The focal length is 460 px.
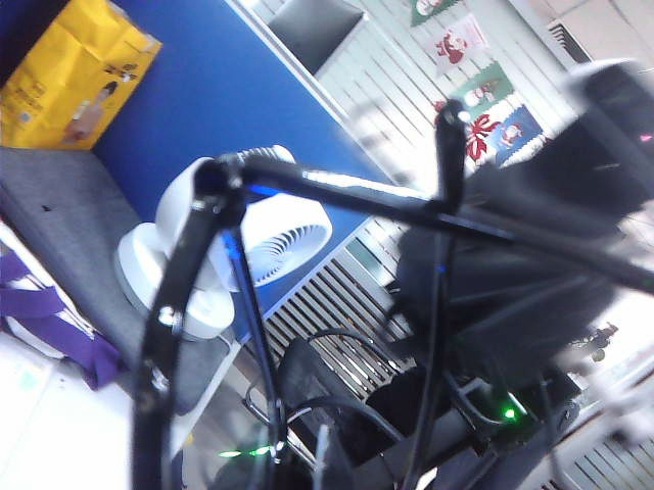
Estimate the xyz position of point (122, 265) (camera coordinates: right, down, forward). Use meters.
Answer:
(-0.304, 0.028, 0.664)

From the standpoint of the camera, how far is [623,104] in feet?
0.61

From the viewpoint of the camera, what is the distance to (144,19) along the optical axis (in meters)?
0.80

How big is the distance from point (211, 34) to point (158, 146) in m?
0.21

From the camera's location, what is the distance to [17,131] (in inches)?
26.99

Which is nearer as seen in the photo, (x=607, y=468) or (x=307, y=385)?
(x=307, y=385)

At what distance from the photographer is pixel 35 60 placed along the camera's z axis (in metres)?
0.67

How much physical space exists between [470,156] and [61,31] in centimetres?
188.0

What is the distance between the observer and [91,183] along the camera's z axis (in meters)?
0.75

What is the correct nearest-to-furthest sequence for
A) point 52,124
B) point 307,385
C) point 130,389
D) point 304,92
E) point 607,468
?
point 130,389 → point 52,124 → point 304,92 → point 307,385 → point 607,468

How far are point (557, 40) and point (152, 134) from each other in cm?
208.0

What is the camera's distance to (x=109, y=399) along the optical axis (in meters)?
0.58

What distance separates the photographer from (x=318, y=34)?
91.8cm

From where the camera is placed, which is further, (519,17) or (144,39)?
(519,17)

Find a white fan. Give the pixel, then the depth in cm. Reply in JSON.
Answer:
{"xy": [277, 240], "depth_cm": 67.5}

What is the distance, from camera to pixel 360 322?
92.56 inches

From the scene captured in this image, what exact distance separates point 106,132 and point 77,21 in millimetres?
206

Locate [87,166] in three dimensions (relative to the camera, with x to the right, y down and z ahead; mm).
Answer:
(-411, -131, 771)
